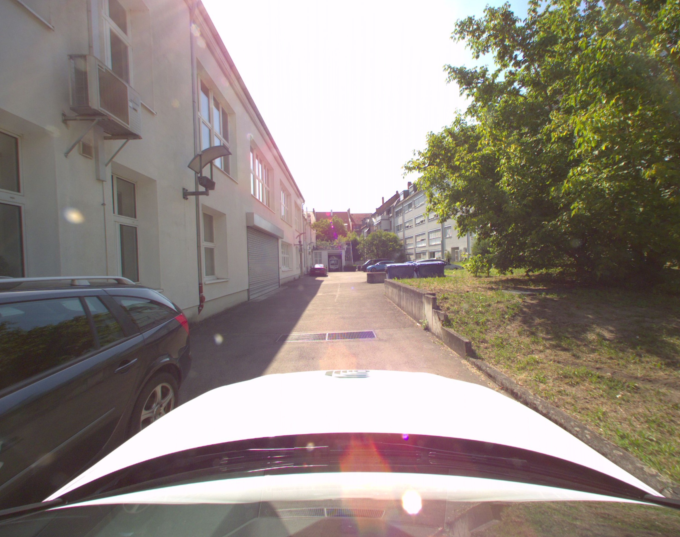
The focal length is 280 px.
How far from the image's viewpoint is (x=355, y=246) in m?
58.9

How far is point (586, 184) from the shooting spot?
14.7 ft

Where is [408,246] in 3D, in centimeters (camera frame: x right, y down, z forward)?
(1310, -406, 5239)

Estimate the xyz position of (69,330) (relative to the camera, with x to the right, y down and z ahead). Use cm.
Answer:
(-205, 47, 211)

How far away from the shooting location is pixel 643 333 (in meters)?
3.56

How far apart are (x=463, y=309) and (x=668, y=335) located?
263 centimetres

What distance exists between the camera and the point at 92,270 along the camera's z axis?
13.8 feet

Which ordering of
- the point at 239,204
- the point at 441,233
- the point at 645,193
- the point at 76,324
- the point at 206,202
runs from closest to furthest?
the point at 76,324
the point at 645,193
the point at 206,202
the point at 239,204
the point at 441,233

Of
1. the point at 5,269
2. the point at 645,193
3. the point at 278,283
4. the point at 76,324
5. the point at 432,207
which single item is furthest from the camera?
the point at 278,283

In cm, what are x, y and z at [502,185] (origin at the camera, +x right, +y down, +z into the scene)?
(341, -173, 573)

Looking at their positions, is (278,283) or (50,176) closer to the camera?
(50,176)

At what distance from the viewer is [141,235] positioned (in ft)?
19.1

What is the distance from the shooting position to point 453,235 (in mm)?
35835

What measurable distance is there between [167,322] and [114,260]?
9.29 ft

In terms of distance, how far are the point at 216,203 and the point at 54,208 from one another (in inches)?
210

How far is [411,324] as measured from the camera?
21.9 feet

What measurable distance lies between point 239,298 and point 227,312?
162cm

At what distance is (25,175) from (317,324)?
222 inches

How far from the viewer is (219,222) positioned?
9.71 metres

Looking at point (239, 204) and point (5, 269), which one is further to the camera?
point (239, 204)

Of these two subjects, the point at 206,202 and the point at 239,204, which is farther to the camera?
the point at 239,204

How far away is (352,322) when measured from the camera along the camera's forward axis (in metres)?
7.17

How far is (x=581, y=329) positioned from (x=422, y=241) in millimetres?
43346
